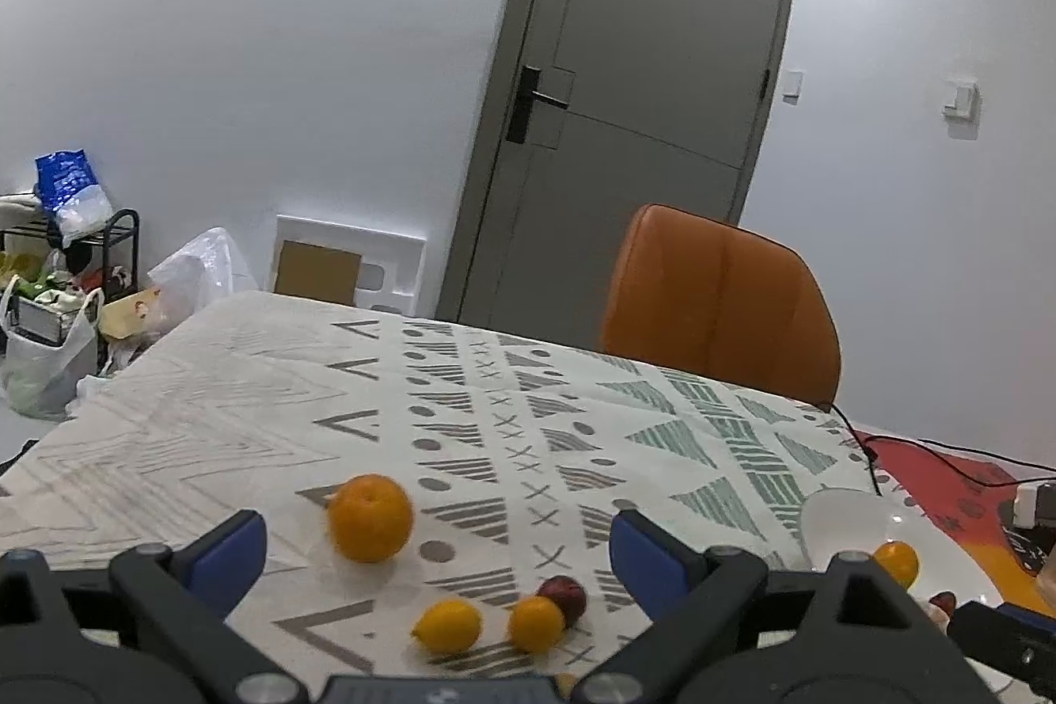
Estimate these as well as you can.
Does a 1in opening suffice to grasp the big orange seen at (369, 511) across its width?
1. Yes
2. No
2
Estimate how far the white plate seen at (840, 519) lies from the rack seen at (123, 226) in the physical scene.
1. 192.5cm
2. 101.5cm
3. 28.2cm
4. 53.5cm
1
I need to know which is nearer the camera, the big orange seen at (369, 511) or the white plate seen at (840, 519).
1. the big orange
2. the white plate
1
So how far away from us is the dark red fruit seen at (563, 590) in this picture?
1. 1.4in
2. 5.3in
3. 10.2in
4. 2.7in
3
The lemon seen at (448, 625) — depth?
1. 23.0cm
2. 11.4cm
1
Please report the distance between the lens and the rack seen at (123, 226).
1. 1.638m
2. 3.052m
1
